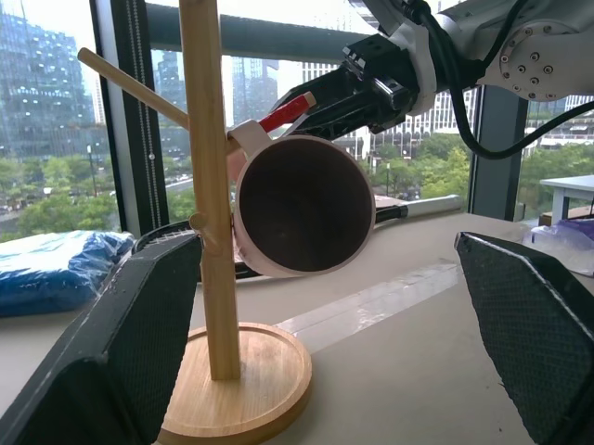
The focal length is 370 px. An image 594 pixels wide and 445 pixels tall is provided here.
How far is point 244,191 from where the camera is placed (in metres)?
0.22

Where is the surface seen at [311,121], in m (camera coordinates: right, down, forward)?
(0.009, -0.067, 0.240)

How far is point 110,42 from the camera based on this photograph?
61.9 cm

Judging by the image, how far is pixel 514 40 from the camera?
9.63 inches

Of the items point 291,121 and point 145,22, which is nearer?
point 291,121

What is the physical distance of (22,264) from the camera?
0.41 m

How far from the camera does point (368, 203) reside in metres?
0.19

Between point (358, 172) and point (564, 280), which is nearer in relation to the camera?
point (564, 280)

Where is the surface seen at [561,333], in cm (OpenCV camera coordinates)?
(4.5, 1.9, 6.2)

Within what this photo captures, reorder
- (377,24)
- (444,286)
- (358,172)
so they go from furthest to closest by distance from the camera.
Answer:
(444,286), (377,24), (358,172)

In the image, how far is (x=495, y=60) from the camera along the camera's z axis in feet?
0.85

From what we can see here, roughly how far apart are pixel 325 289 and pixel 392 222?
30.9 cm

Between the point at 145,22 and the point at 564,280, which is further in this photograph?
the point at 145,22

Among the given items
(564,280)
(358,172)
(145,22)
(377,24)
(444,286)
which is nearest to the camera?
(564,280)

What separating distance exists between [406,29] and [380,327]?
0.23 metres

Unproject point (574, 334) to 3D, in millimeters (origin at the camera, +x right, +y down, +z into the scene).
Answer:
(46, 18, 60)

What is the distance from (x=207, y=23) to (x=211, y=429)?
22.2 cm

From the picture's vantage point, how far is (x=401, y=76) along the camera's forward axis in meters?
0.25

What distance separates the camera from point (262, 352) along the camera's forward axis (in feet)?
0.89

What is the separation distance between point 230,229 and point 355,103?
0.12 meters

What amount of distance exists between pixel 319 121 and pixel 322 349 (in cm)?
17.4

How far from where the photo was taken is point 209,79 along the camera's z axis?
197 mm

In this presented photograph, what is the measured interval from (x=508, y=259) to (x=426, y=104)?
0.20 meters
